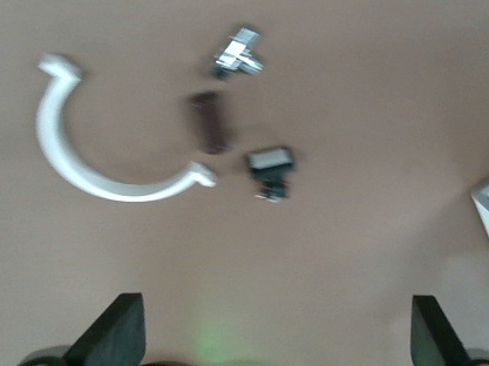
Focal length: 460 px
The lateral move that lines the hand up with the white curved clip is 23.9 cm to the left.
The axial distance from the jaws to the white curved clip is 29.1 cm.
